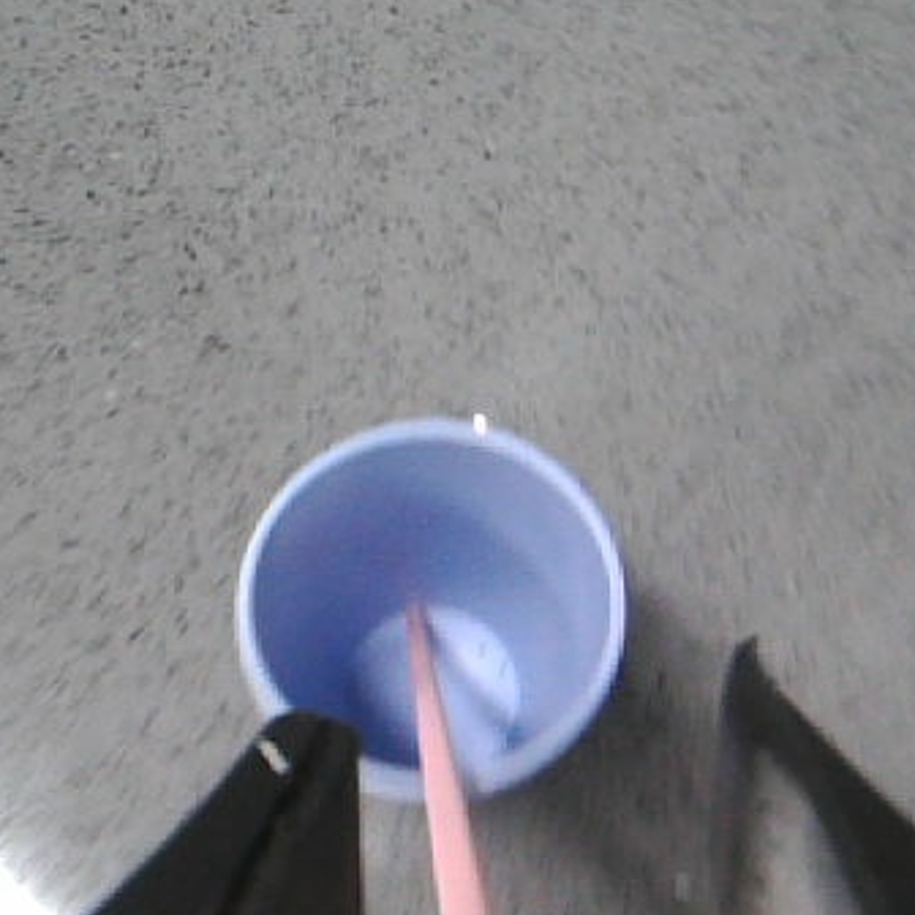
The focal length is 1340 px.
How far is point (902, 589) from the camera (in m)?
0.390
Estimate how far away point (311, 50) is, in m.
0.445
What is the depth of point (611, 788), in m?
0.362
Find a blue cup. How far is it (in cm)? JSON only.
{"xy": [450, 518], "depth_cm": 31.4}
